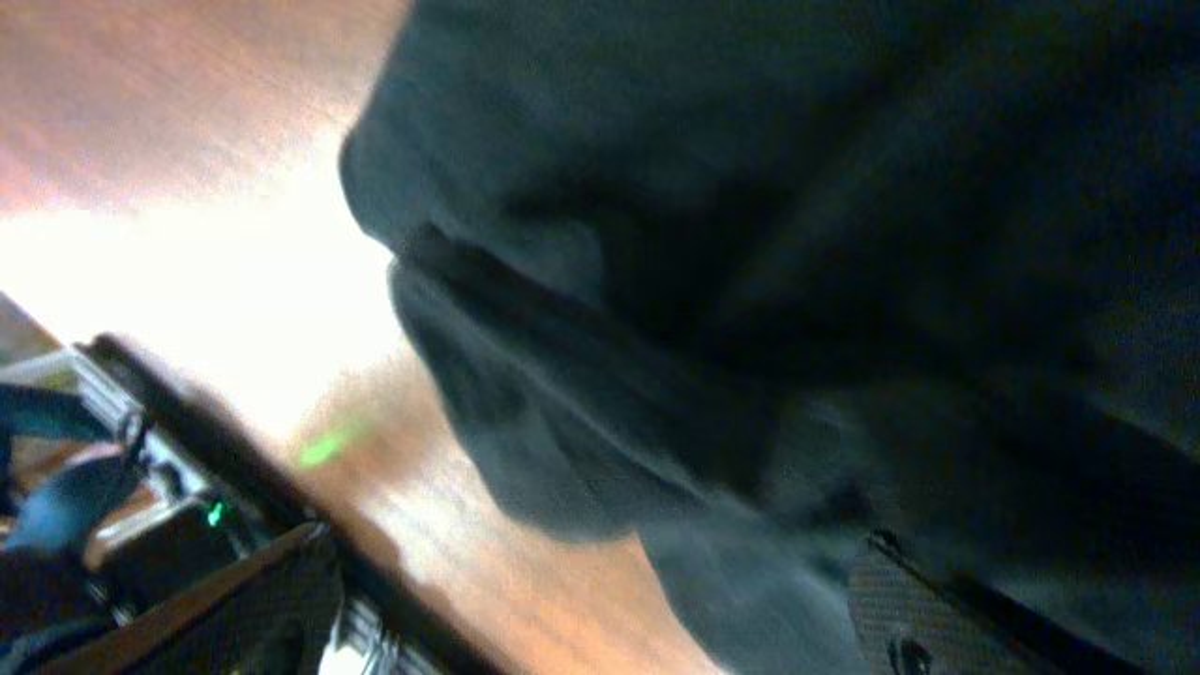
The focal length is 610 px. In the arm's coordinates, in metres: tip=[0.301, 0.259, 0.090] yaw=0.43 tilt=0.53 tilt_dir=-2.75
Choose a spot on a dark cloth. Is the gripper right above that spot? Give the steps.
Dark cloth: pixel (790, 233)
Going straight down, the gripper lands at: (766, 347)
Error right in the picture ≈ 0.001 m
Error up in the picture ≈ 0.031 m
Picture right, in the arm's axes = (cos(yaw), sin(yaw)) = (cos(0.43), sin(0.43)) = (0.909, 0.417)
Picture up, in the arm's axes = (-sin(yaw), cos(yaw)) = (-0.417, 0.909)
Move = error right × picture right + error up × picture up = 0.001 × (0.909, 0.417) + 0.031 × (-0.417, 0.909) = (-0.012, 0.029) m
Target = tip + move = (0.301, 0.259) + (-0.012, 0.029) = (0.289, 0.288) m
Length of the move = √((-0.012)² + 0.029²) = 0.031 m
Lined up (within 0.02 m)? 0.031 ≥ 0.02, so no
